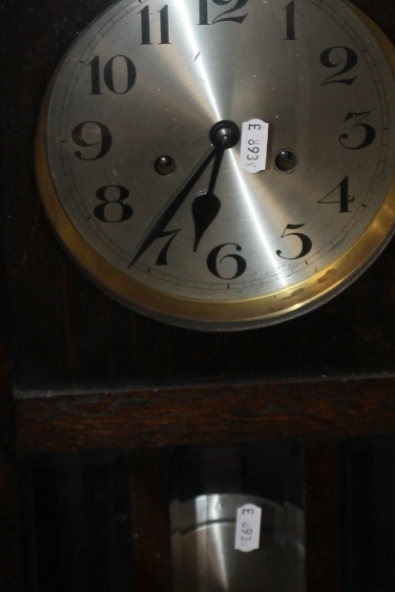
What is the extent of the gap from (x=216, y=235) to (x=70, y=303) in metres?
0.12

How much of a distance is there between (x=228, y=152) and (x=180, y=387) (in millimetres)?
182

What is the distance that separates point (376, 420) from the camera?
1.03 metres

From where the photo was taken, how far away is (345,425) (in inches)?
40.5

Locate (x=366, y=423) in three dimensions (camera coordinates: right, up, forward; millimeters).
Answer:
(132, -99, 1028)

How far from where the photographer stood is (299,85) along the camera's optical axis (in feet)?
3.23

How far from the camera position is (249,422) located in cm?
102

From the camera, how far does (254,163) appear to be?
39.2 inches

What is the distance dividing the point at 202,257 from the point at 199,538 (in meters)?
0.24

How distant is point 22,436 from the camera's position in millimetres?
1021

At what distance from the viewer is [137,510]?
1.05 metres

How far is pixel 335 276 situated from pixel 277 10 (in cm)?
21

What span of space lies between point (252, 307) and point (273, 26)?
0.21 meters

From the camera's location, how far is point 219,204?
3.30 feet

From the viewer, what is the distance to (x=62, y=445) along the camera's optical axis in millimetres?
1024

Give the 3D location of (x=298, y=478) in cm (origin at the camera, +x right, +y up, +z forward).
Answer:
(8, -15, 107)

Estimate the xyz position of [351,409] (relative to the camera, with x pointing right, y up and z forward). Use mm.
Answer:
(119, -88, 1024)

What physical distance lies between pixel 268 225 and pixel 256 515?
242 mm
